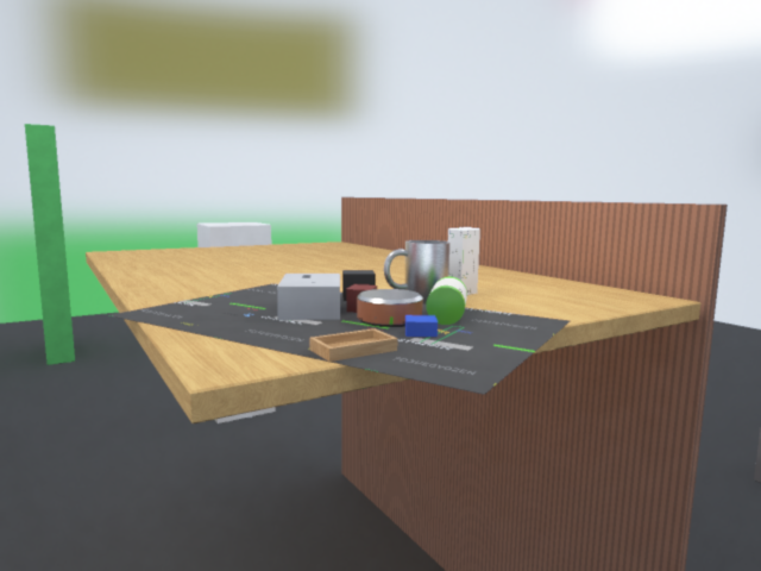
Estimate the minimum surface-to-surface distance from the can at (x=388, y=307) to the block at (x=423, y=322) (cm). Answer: Approx. 1.3 centimetres
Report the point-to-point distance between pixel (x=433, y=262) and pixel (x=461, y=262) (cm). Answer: Approx. 8.1 centimetres
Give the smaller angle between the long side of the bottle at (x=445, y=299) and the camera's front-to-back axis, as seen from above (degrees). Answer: Approx. 11°
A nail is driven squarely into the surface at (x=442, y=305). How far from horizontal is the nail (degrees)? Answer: Approx. 0°
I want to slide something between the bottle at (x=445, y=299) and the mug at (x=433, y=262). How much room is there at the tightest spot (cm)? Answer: Approx. 1.0 centimetres
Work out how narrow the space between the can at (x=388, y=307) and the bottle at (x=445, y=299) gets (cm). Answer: Approx. 0.6 centimetres
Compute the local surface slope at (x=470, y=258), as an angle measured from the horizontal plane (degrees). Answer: Approx. 90°
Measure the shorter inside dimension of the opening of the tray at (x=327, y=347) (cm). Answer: Approx. 4.0 centimetres
